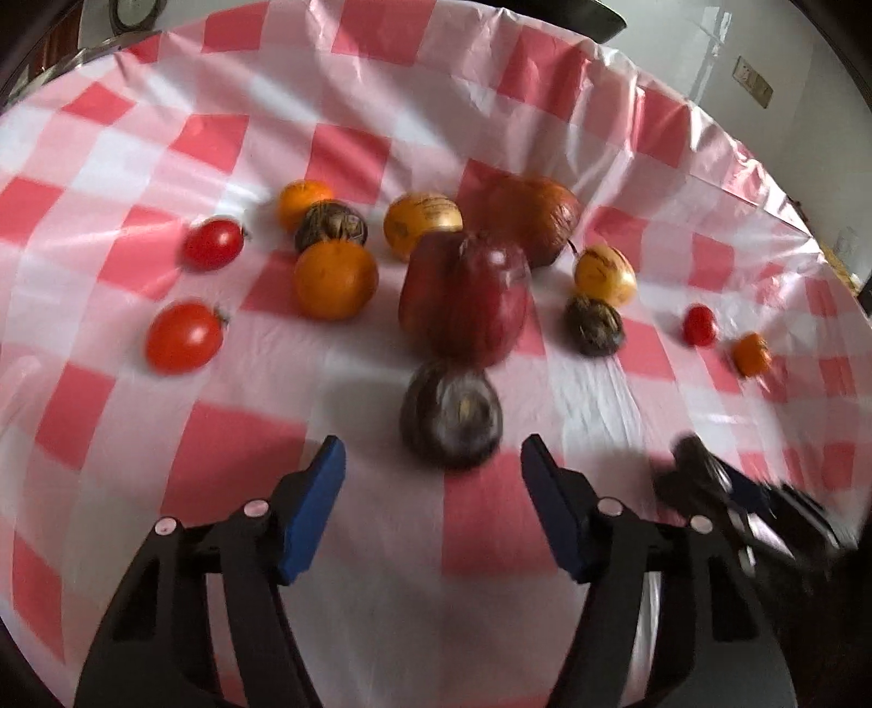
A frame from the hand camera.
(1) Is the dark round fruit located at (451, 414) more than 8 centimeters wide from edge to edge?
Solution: No
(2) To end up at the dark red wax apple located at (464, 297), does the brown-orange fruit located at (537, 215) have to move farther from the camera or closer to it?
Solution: closer
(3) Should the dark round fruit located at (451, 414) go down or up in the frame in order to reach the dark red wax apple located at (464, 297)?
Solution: up
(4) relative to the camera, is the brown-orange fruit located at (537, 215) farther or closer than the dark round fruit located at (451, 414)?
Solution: farther
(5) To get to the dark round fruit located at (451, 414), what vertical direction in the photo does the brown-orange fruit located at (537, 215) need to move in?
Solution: down
